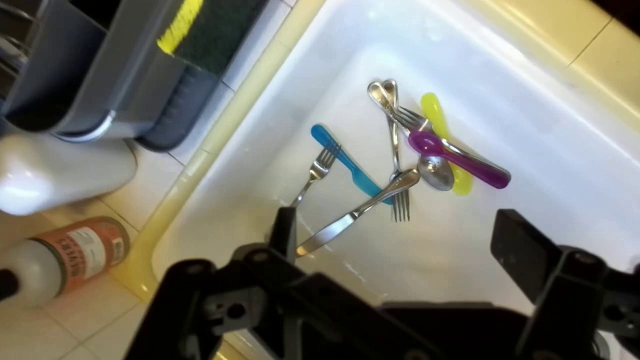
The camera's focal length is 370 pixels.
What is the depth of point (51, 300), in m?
0.46
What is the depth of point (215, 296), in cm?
10.7
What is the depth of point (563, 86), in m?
0.35
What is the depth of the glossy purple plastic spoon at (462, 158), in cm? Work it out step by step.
Actual size ≈ 15.6 cm
Edges: (409, 135), (509, 180)
Size in pixels = √((509 - 409)² + (180 - 135)²) = 110 px
Depth = focal length · actual size / size in pixels = 370 · 15.6 / 110 = 52.5 cm
